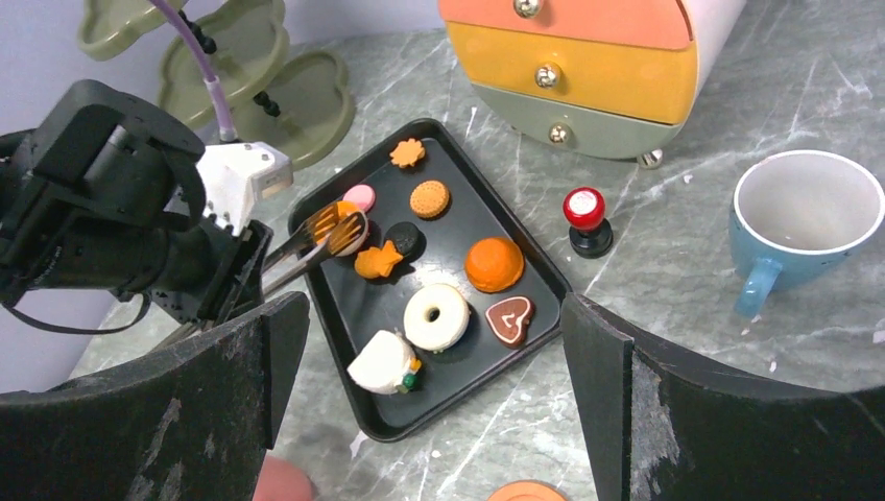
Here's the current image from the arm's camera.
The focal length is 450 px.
If the two were slid sideways, each keeping its distance from the camera, until they overlapped in the picture, which of the orange cookie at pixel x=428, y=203 or the blue cup would be partly hidden?
[A] the orange cookie
[B] the blue cup

A

Filling the blank in 'the orange cookie is to the ___ of the blue cup', which word makes it true, right or left?
[A] left
[B] right

A

If a cord tied at the lens exactly reached the blue cup, would it be too short for the orange cookie?
[A] yes
[B] no

A

Which direction would be a mistaken instruction for sliding from the blue cup over to the orange cookie in this image, left or right?
[A] left
[B] right

B

